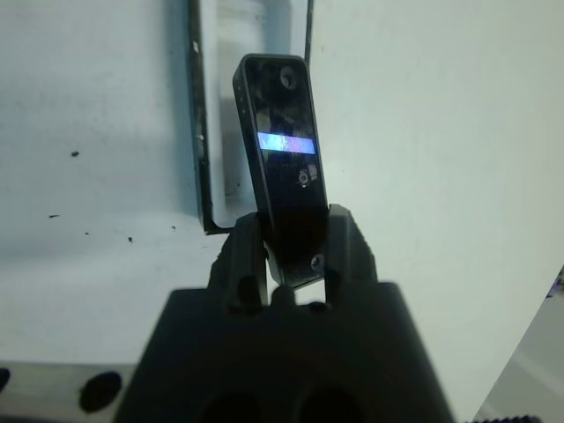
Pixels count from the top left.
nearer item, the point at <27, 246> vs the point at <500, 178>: The point at <27, 246>.
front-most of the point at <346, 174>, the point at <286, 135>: The point at <286, 135>.
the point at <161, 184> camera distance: 12.8 cm.
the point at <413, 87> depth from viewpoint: 16.9 cm.
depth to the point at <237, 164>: 13.5 cm.
